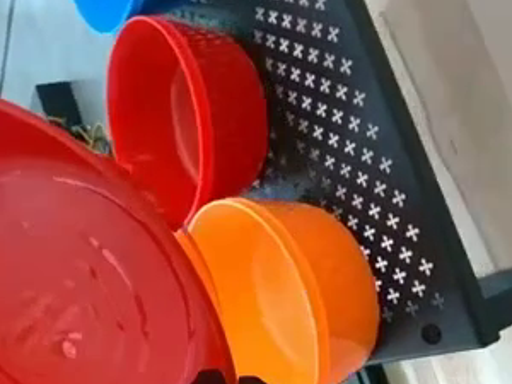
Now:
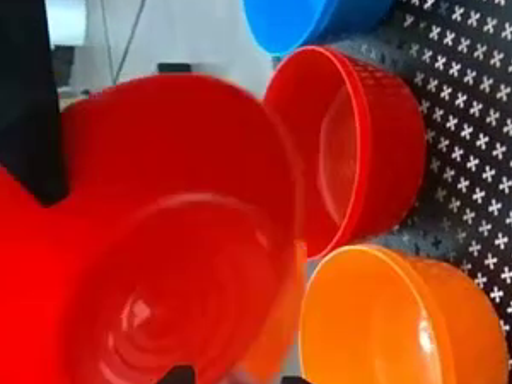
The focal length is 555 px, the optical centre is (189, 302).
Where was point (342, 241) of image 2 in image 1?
[204, 200]
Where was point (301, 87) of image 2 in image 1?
[138, 59]
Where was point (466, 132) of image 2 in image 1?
[295, 74]
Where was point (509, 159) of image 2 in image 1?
[334, 91]
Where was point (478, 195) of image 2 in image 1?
[318, 132]
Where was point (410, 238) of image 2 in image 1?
[270, 186]
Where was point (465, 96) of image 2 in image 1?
[286, 41]
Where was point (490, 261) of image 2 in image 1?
[341, 192]
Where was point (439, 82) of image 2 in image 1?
[263, 33]
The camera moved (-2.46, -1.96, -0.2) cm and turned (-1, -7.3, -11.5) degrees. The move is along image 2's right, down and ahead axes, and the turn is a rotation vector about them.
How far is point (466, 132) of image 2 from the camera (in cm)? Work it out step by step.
Same point in image 1: (295, 74)
Lens distortion: small
With the camera's turn undone = (295, 74) rotated by (1, 7.3, 11.5) degrees = (418, 88)
Disparity in x = 418 − 466 = -48 px
Pixels from centre = 418 − 189 = 229 px
Depth = (focal length × move right − pixels from centre × move ahead) / disparity = (555 × (-2.46) − 229 × (-0.2)) / (-48) = (-1365.3 − (-45.8)) / (-48) = -1319.5 / (-48) = 27.5 cm
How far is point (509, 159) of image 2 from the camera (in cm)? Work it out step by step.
Same point in image 1: (334, 91)
Lens distortion: small
With the camera's turn undone = (334, 91) rotated by (1, 7.3, 11.5) degrees = (457, 112)
Disparity in x = 457 − 509 = -52 px
Pixels from centre = 457 − 189 = 268 px
Depth = (focal length × move right − pixels from centre × move ahead) / disparity = (555 × (-2.46) − 268 × (-0.2)) / (-52) = (-1365.3 − (-53.6)) / (-52) = -1311.7 / (-52) = 25.2 cm
